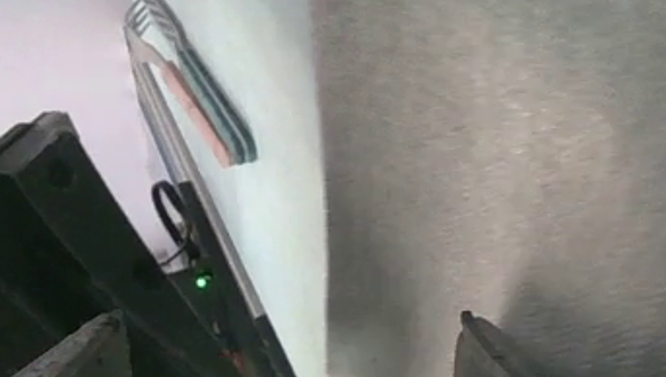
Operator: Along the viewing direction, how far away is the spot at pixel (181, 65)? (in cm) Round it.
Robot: 47 cm
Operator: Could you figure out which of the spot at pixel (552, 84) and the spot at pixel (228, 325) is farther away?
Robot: the spot at pixel (228, 325)
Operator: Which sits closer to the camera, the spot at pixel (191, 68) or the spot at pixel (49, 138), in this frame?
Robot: the spot at pixel (49, 138)
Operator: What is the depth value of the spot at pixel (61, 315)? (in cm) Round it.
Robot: 20 cm
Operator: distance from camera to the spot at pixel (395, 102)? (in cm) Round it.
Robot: 18 cm
